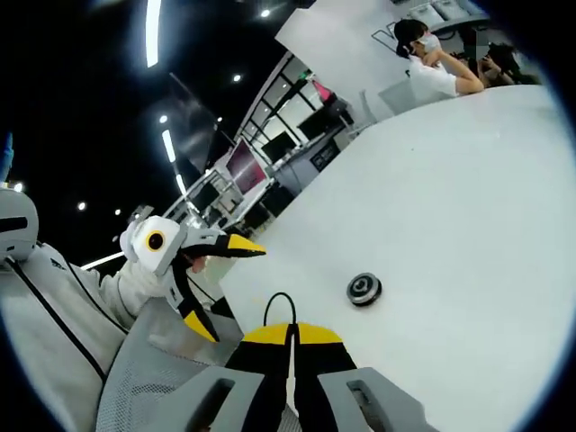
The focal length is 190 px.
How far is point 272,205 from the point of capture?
292.7cm

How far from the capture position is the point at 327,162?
221.7 centimetres

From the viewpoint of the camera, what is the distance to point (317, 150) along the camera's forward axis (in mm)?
2143

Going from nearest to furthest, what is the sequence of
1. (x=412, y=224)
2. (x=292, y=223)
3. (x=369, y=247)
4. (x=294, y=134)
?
1. (x=412, y=224)
2. (x=369, y=247)
3. (x=292, y=223)
4. (x=294, y=134)

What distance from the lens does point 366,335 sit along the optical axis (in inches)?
6.73

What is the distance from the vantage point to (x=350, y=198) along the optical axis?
0.448 m

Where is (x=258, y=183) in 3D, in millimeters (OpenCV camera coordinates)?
(-149, -214, 869)

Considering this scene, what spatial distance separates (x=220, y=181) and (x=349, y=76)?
4.396 meters

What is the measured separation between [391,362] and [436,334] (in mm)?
51

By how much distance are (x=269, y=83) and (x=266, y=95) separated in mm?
518

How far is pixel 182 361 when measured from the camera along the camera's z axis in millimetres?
245

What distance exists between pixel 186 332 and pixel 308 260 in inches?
11.39

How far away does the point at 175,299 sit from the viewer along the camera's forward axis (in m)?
0.206

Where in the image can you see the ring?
[278, 308]

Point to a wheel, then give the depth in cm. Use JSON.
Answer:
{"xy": [364, 288], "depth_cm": 20.1}

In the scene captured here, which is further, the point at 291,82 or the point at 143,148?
the point at 291,82

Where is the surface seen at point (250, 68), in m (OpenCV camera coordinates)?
(-0.701, -2.819, 2.419)

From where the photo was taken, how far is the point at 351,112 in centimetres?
203.8

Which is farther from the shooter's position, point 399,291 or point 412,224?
point 412,224
